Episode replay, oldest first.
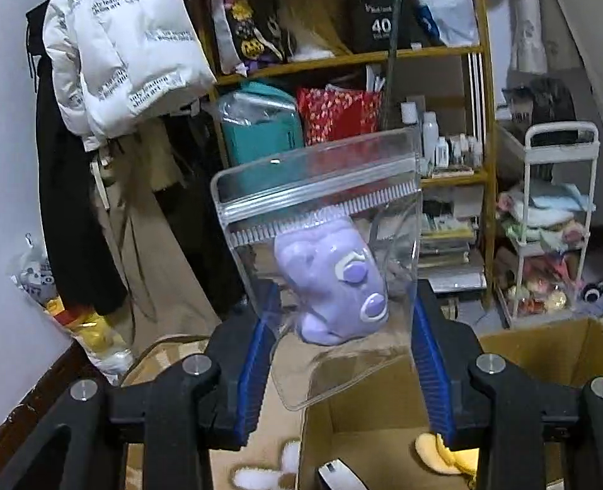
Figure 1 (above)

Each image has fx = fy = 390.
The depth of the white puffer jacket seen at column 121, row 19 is 573 mm.
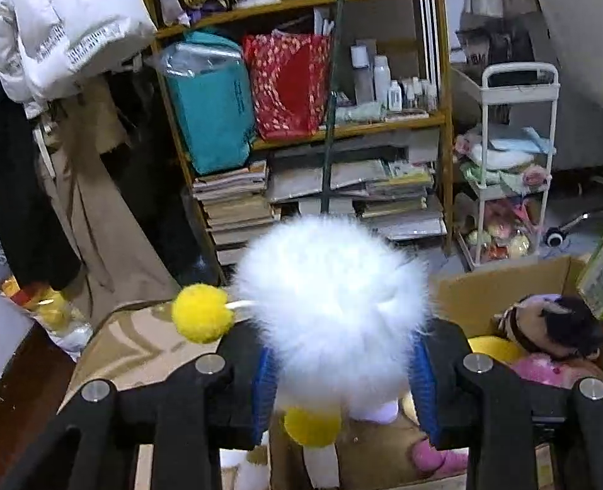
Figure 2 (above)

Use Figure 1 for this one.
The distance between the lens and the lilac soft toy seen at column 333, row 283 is 101 mm.
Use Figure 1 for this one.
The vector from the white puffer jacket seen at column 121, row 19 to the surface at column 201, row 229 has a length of 661 mm.
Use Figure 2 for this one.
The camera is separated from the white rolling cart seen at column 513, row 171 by 787 mm.
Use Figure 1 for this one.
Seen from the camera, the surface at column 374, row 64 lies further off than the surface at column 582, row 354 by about 540 mm.
